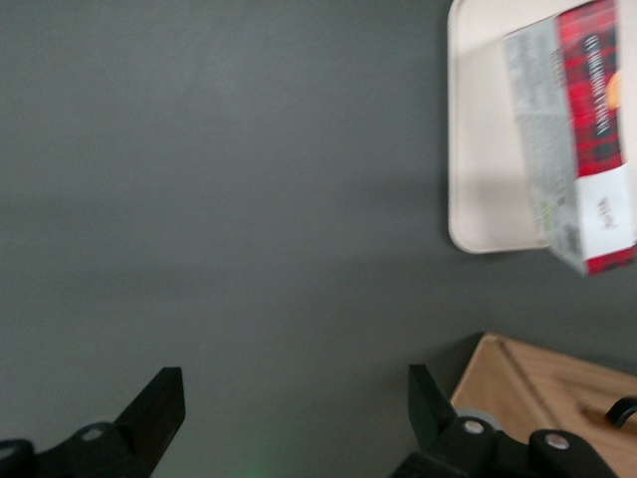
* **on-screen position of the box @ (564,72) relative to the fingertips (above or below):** above
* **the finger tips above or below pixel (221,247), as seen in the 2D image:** below
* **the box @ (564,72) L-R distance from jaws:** 18.5cm right
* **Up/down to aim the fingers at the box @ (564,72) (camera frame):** up
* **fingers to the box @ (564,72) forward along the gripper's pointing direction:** 13.4cm
